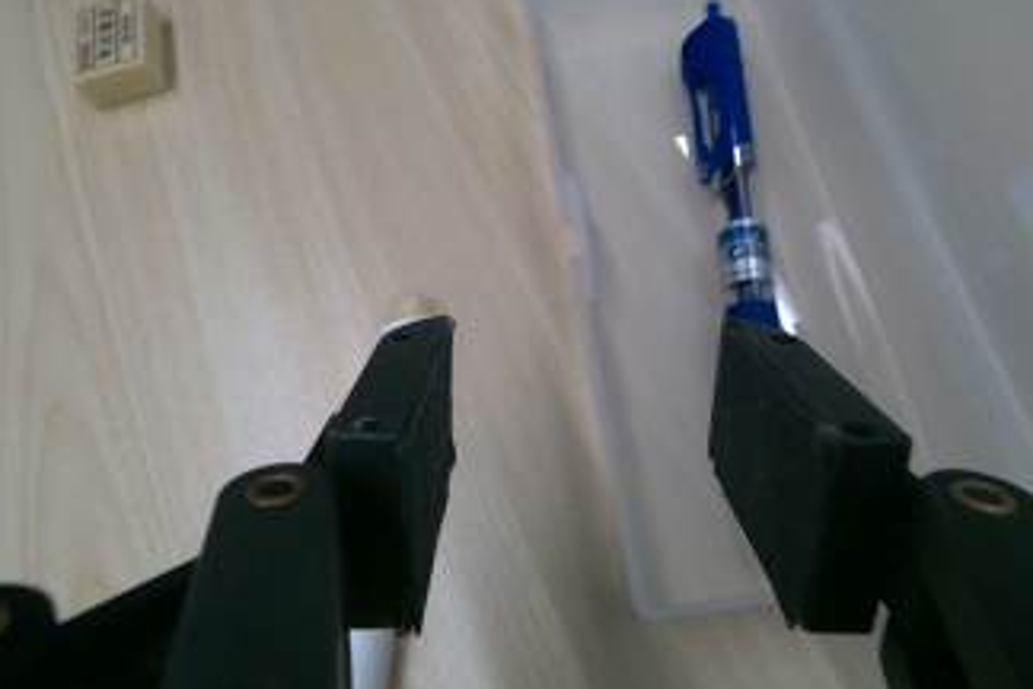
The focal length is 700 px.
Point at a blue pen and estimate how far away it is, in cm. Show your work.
Pixel: (712, 49)
Opposite edges: (700, 171), (753, 164)
Size in the image = sqrt((753 - 700)**2 + (171 - 164)**2) = 53 px
Actual size ~ 1.3 cm
Distance from the camera = focal length * actual size / size in the image = 700 * 1.3 / 53 = 17.2 cm
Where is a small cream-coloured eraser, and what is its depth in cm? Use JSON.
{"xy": [119, 27], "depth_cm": 20.5}
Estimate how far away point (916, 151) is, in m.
0.18
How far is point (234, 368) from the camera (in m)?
0.17
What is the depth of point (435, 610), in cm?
14.1
